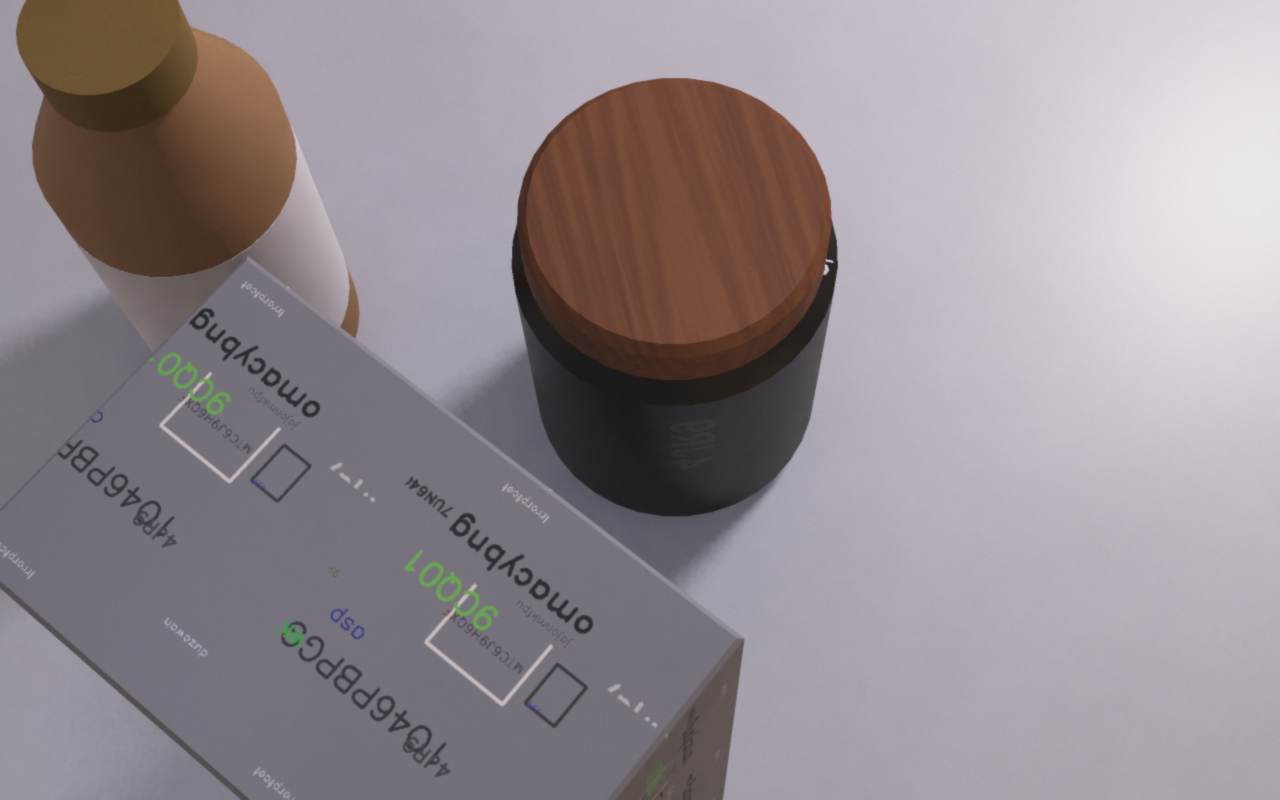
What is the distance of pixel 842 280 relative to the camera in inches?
17.54

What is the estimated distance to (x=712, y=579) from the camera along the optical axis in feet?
1.370

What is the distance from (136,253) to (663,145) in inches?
4.23

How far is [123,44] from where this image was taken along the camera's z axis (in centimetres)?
32.2

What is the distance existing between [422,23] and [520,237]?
0.502ft

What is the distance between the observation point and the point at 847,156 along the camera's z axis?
0.459 m

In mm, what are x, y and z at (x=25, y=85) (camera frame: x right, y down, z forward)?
(-164, -84, 472)

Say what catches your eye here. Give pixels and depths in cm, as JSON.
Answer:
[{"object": "jar", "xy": [674, 292], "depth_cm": 33.8}]

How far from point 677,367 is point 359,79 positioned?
0.173 metres

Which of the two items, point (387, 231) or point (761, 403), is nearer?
point (761, 403)

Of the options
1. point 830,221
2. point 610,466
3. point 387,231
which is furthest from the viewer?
point 387,231

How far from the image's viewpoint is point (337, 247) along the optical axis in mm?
419

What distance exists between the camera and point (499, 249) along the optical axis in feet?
1.479

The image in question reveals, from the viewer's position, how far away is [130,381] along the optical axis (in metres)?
0.261

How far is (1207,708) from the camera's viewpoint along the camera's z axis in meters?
0.404

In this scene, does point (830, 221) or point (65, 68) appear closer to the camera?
point (65, 68)

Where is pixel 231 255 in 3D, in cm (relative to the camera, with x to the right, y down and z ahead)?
(-8.4, -3.0, 36.3)

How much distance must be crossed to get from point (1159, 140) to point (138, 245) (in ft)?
0.854
